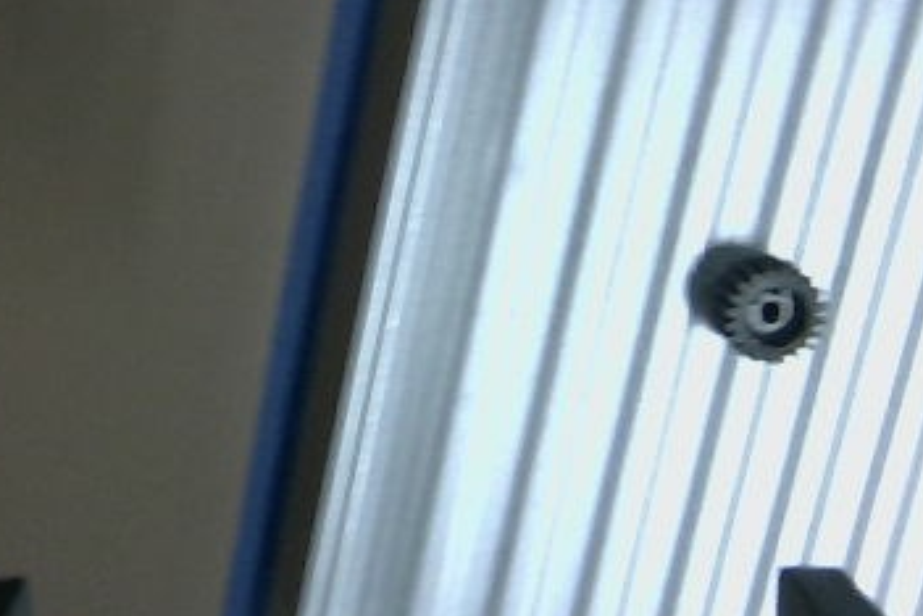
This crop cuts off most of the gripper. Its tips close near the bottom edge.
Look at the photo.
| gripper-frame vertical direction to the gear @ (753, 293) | up |
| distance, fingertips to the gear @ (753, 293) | 13cm |
